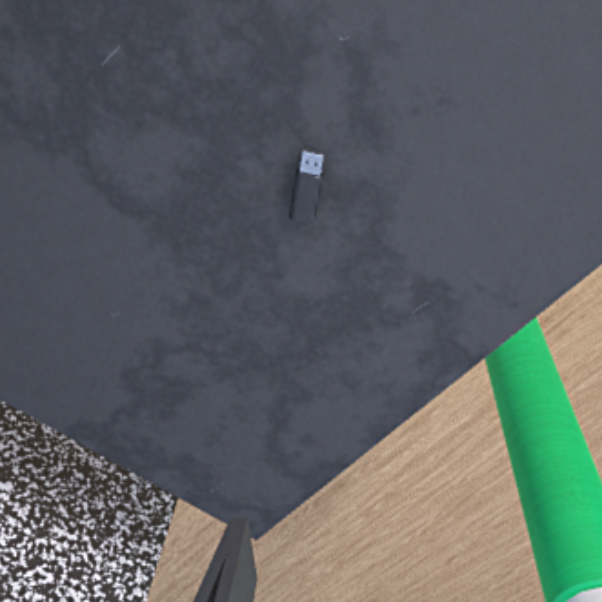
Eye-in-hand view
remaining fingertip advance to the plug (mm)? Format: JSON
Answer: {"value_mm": 294}
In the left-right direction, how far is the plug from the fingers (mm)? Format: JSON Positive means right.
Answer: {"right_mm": -50}
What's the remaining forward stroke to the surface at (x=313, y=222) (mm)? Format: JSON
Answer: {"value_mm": 297}
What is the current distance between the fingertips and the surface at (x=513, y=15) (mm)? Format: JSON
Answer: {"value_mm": 312}
